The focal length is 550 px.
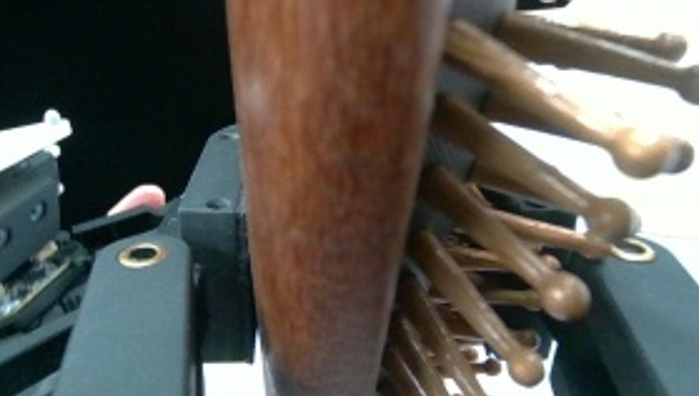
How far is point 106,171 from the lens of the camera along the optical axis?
1.181 metres

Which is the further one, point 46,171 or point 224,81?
point 224,81

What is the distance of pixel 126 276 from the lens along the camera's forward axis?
2.82 inches

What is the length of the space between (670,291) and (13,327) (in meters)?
0.202

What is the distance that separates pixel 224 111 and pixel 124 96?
23.3 centimetres

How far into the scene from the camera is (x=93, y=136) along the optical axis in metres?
1.141

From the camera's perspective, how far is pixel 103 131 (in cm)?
115.1

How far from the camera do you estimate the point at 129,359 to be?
2.30 inches

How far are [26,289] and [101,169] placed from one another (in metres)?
1.068

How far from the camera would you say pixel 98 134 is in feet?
3.759

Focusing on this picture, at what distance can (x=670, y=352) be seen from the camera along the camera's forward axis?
0.063 meters

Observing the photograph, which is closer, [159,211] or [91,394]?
[91,394]

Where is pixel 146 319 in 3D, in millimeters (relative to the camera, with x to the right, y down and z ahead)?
(-24, 15, 65)

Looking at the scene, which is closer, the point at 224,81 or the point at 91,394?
the point at 91,394

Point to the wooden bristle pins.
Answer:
(549, 174)

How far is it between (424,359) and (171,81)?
1214 millimetres

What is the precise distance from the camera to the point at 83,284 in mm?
216

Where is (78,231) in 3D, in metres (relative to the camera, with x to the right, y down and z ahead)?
(-0.117, 0.015, 0.229)
